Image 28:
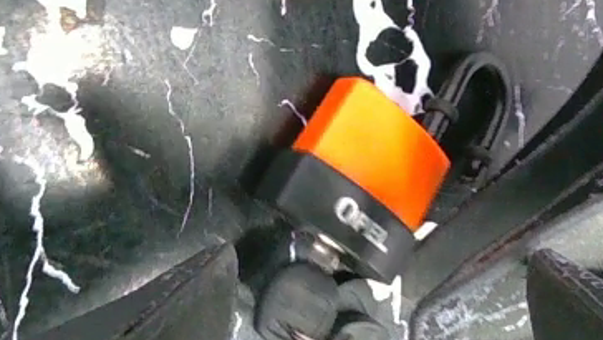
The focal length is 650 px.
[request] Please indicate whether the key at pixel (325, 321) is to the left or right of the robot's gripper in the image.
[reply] left
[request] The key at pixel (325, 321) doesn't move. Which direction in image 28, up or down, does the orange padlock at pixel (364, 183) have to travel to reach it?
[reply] down
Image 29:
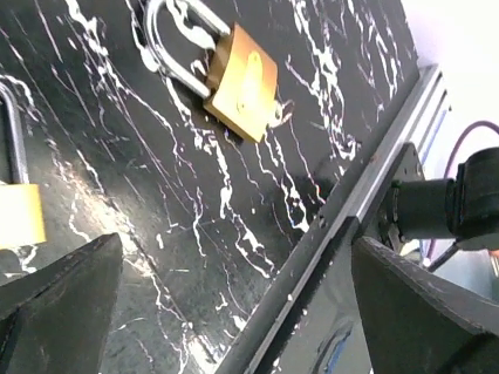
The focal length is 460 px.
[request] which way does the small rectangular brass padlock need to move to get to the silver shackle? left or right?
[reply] right
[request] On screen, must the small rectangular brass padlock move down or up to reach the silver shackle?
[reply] up
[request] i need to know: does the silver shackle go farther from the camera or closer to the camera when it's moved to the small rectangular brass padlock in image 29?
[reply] closer
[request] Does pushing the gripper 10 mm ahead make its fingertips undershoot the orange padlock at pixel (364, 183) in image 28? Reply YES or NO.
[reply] YES.
